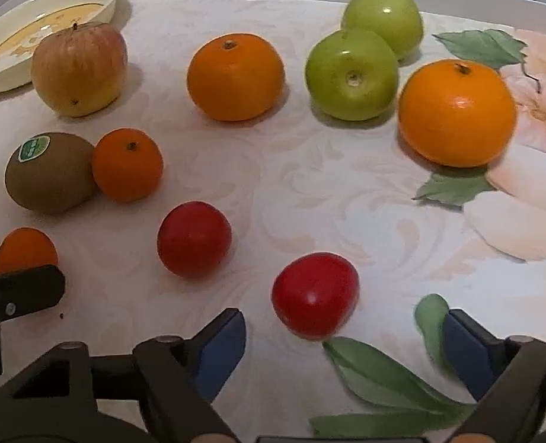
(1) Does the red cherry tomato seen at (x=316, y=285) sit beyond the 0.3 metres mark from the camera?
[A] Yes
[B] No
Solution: B
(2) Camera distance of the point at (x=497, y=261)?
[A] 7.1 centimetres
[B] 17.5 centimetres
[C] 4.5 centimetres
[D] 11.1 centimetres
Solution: B
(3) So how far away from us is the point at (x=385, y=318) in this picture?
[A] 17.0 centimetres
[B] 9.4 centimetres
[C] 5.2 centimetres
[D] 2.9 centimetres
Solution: A
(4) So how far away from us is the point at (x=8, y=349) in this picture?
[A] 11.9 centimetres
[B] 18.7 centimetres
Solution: B
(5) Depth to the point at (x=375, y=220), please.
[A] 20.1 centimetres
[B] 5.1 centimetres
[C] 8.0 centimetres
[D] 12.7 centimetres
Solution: A
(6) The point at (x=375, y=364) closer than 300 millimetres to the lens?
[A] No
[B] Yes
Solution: B
